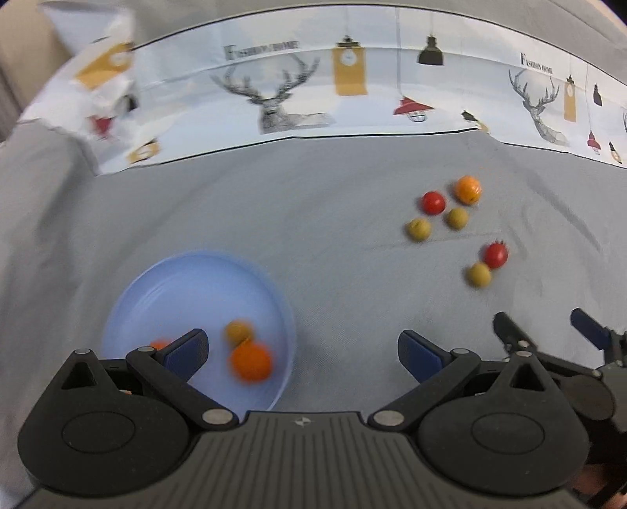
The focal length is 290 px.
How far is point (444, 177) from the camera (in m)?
0.376
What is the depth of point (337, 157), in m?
0.400
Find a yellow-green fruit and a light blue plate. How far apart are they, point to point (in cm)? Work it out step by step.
Yellow-green fruit: pixel (238, 332), depth ≈ 25.3 cm
Light blue plate: pixel (165, 282), depth ≈ 29.0 cm
Difference in the image plane ≈ 10.0 cm
Depth difference = 29.0 - 25.3 = 3.7 cm
Straight-line distance = sqrt(difference in the image plane^2 + depth difference^2) = sqrt(10.0^2 + 3.7^2) = 10.7 cm
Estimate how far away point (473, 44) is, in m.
0.384
